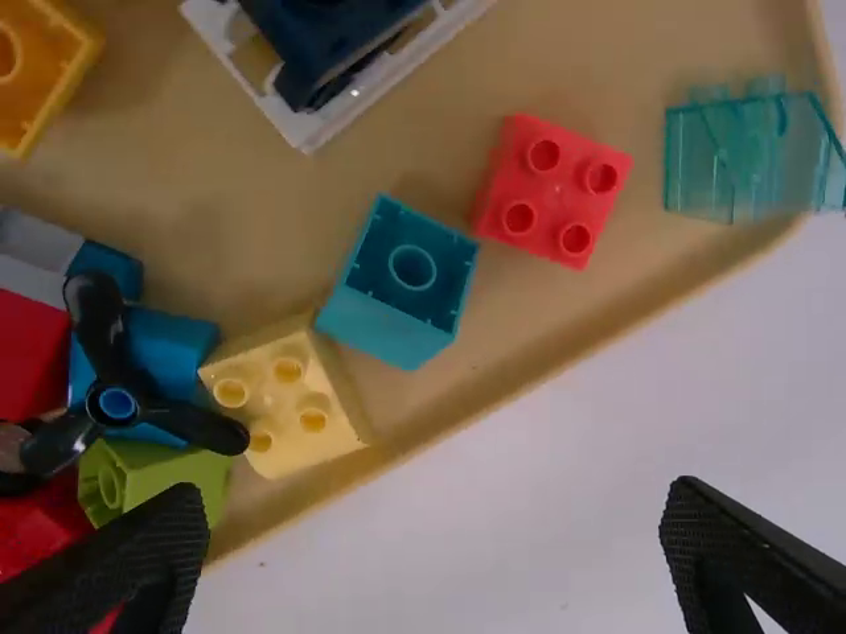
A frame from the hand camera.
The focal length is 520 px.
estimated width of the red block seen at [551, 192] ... 3.4 cm
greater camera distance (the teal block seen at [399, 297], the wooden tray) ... the wooden tray
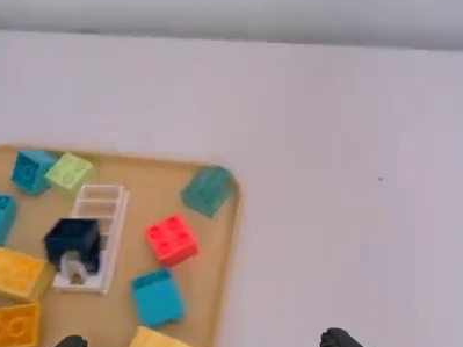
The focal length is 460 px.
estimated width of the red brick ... 3.5 cm
